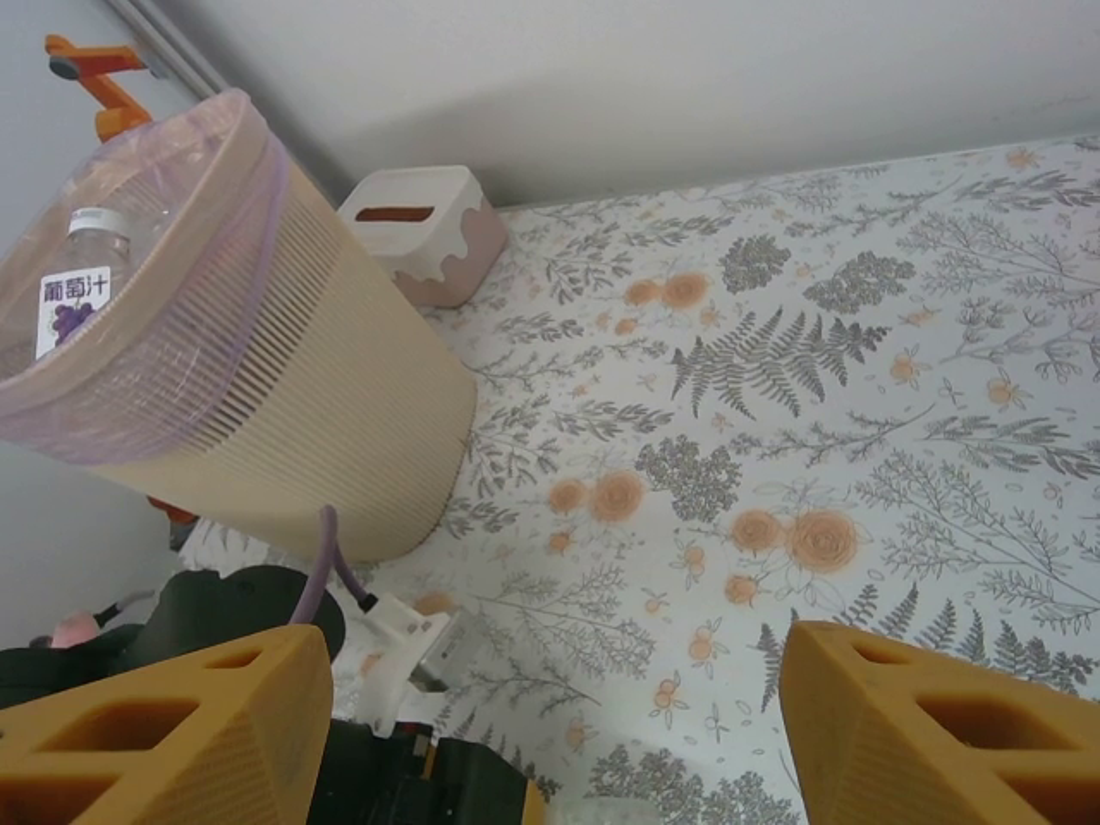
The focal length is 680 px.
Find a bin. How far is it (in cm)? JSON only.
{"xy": [260, 413], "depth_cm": 41.2}
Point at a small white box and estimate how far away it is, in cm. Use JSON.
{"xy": [421, 234], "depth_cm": 66.6}
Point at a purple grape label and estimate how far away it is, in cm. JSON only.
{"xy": [88, 275], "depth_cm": 44.5}
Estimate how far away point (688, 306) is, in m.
0.56
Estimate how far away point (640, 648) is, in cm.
42.8
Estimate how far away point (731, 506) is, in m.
0.45
